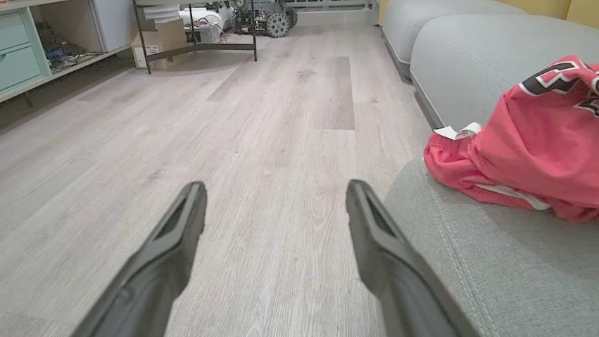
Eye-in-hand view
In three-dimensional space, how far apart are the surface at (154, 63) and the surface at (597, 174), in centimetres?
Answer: 244.9
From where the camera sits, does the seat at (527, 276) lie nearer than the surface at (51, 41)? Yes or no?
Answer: yes
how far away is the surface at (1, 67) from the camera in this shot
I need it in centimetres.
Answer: 136.4
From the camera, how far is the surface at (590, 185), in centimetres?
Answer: 30.1
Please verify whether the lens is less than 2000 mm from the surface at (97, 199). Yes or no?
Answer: yes
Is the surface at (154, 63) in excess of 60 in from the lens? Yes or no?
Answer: yes
